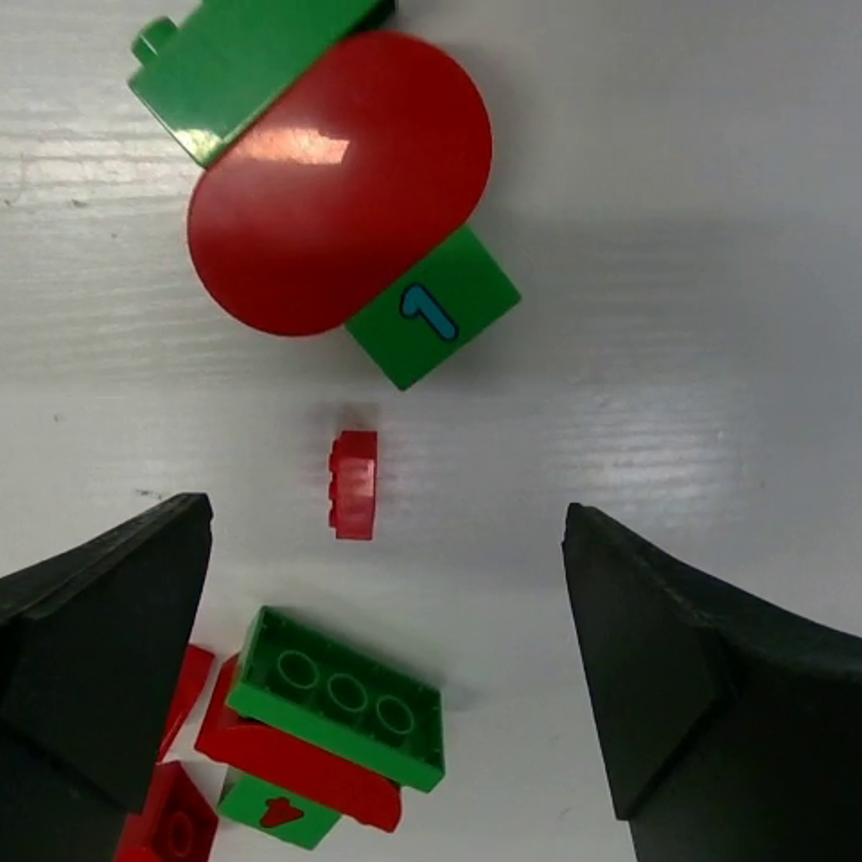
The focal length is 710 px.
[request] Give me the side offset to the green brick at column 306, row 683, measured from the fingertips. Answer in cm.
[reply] left by 2.3 cm
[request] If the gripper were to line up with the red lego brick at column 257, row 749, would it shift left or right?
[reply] left
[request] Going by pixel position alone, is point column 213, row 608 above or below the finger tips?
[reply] below
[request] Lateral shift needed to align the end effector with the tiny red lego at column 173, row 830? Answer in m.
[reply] left by 0.070 m
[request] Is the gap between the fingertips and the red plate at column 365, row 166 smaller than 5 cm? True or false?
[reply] false
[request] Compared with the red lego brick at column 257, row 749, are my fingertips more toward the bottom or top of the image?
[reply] top
